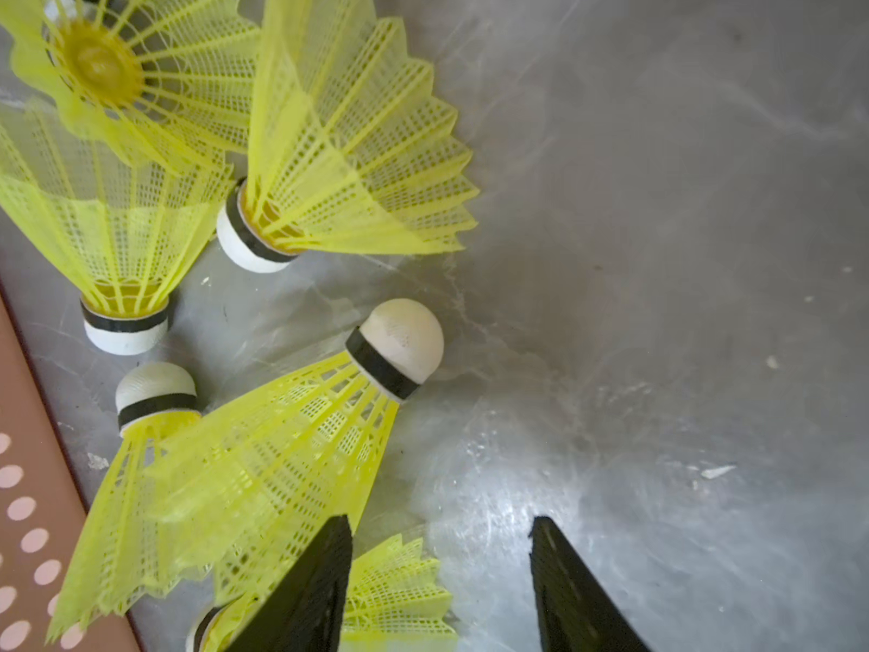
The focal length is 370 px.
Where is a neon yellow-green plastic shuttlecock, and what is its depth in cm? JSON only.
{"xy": [274, 465], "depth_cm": 10.3}
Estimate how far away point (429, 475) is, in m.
0.132
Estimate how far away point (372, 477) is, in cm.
11.7
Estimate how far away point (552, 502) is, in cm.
12.0
